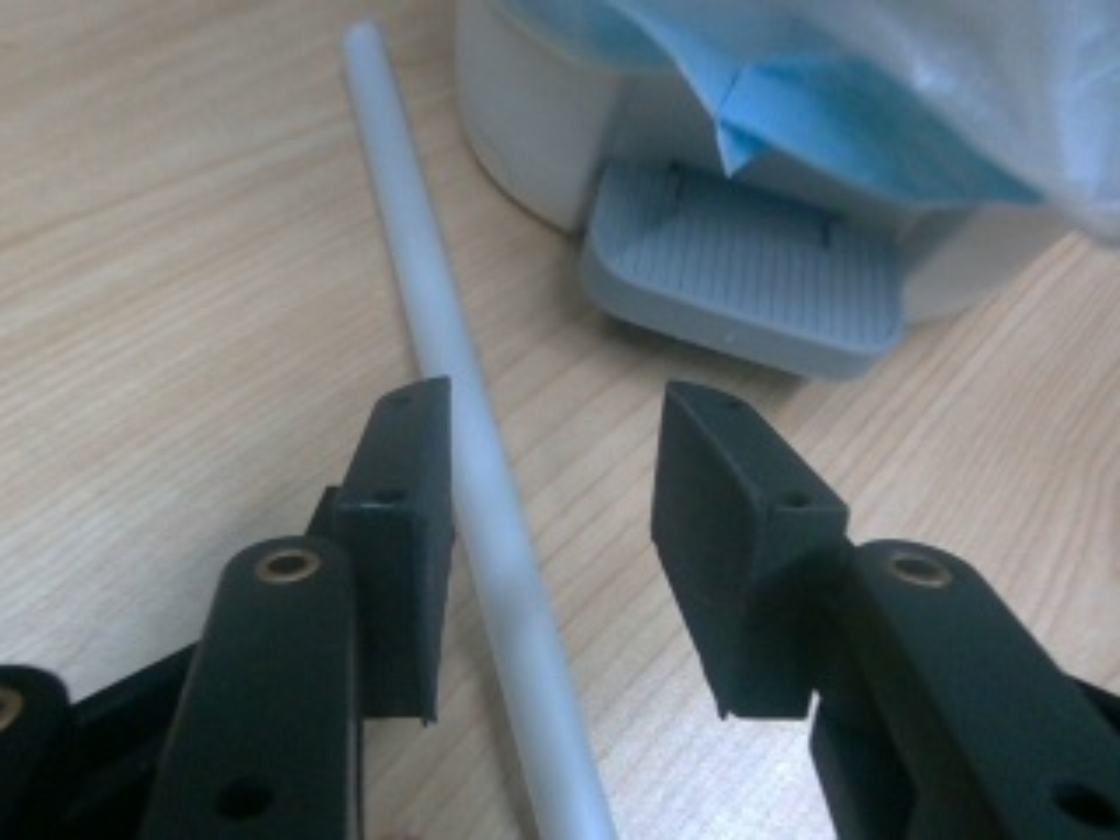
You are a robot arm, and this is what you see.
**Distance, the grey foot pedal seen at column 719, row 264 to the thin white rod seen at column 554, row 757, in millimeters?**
100 mm.

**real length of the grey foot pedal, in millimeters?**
66 mm.

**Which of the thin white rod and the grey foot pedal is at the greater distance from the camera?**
The grey foot pedal.

